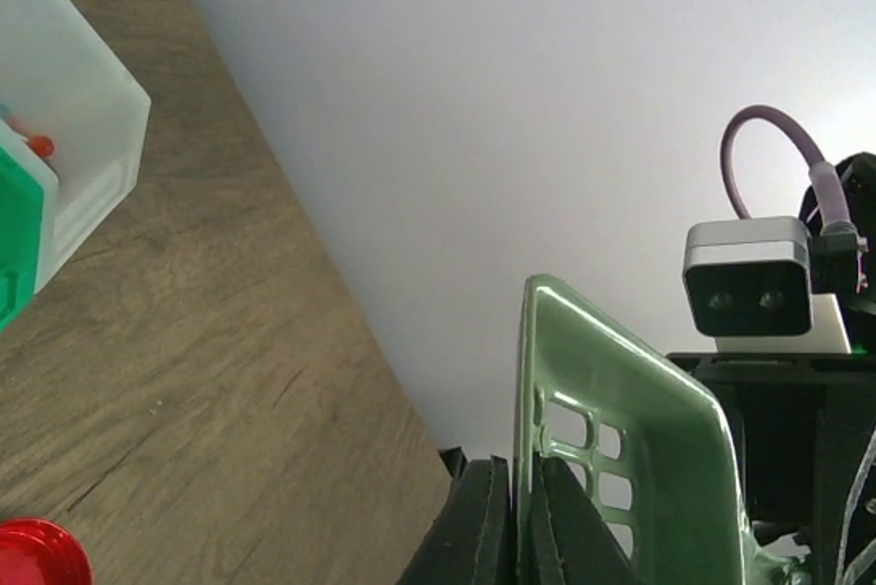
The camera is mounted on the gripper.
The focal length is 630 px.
Should the camera pan right to bring the white bin at <58, 74> to the centre of the shot?
no
Would the NumPy slice img[:, img.shape[1] // 2:] include the part of the white bin at <58, 74>?
no
